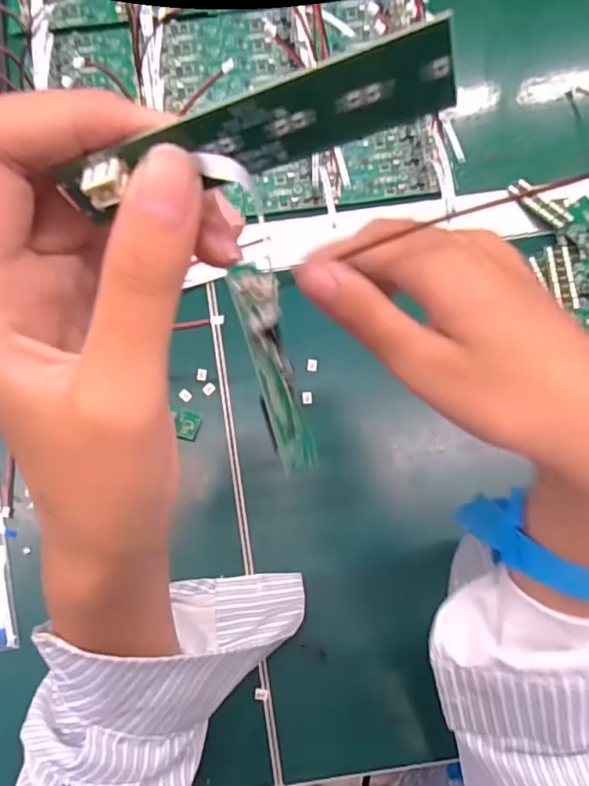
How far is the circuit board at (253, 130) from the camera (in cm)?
11.3
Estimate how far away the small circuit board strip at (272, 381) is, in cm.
21.9
